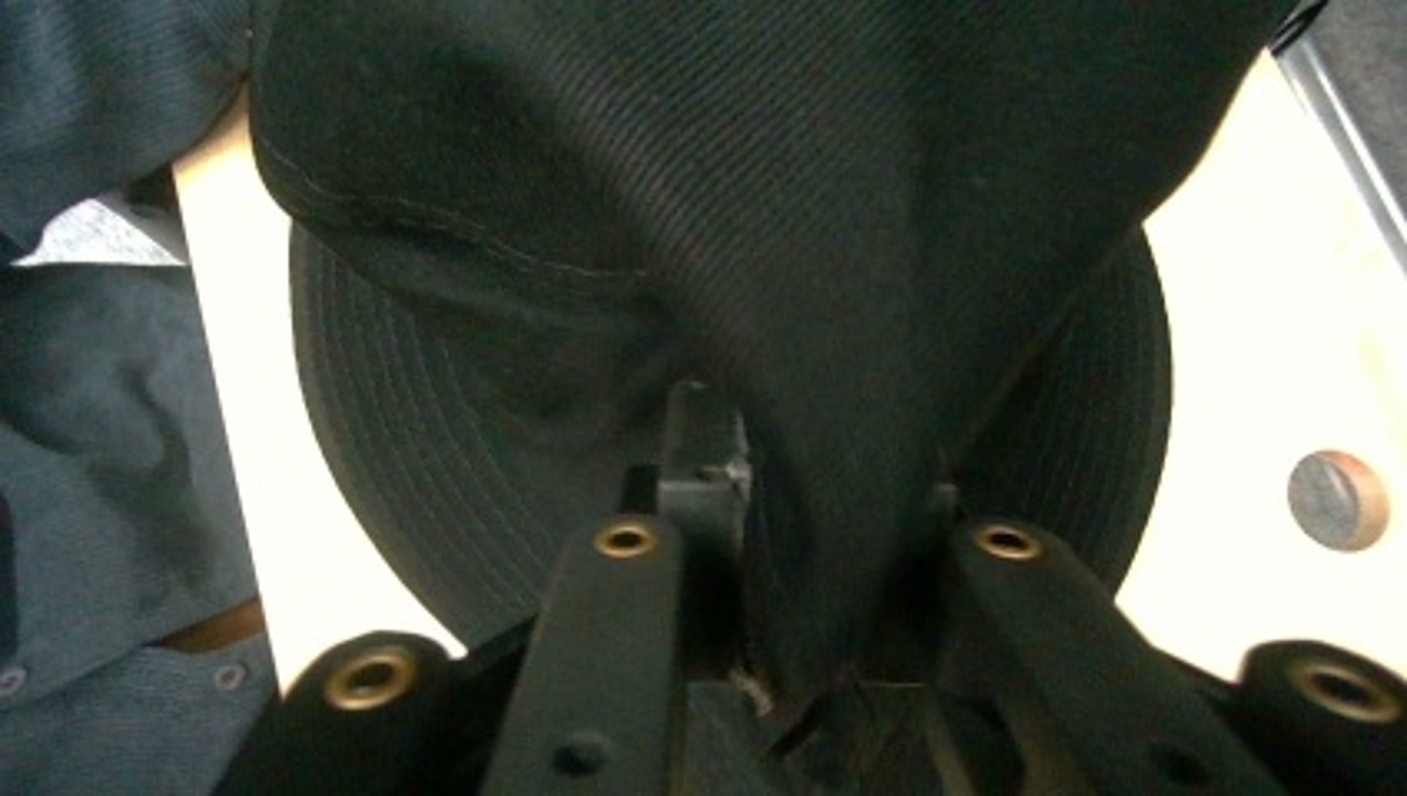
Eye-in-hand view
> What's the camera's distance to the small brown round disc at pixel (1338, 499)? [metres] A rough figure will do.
Close to 0.35 metres.
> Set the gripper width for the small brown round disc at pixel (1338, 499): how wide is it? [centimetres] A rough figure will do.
Just about 5 centimetres.
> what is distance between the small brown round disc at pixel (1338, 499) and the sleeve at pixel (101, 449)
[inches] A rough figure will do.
24 inches
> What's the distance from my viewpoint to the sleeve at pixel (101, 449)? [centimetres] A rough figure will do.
37 centimetres or so.
